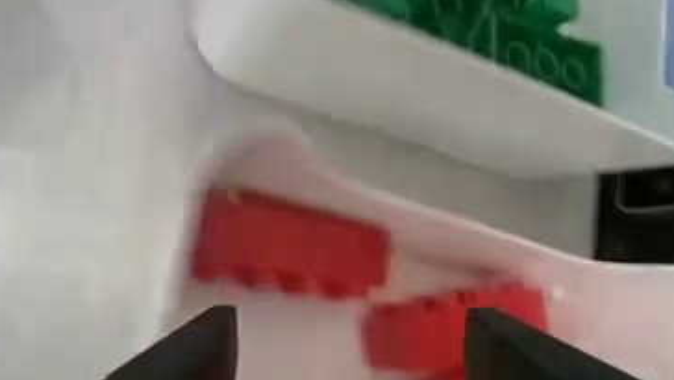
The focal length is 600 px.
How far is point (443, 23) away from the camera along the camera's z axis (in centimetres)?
25.7

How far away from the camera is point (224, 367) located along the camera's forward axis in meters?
0.092

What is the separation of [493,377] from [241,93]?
0.167m

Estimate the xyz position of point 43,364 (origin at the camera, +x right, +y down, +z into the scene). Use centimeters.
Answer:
(-9.6, 5.7, 18.3)

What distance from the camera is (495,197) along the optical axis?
0.927 feet

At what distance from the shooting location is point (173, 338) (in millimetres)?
87

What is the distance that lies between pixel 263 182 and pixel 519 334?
0.114 m

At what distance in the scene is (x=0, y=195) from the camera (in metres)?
0.186

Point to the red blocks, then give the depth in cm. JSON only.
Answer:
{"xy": [291, 245], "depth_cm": 19.3}

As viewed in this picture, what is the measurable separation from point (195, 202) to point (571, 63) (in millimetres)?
201

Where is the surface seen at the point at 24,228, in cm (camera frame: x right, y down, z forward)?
(-10.3, 1.3, 18.8)

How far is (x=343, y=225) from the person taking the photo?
0.202 meters

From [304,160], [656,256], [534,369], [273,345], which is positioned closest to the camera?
[534,369]

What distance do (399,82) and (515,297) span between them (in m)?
0.105

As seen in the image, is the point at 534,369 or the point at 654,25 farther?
the point at 654,25

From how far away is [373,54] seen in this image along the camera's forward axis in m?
0.186

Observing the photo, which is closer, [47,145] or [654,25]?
[47,145]

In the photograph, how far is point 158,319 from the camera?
198 millimetres
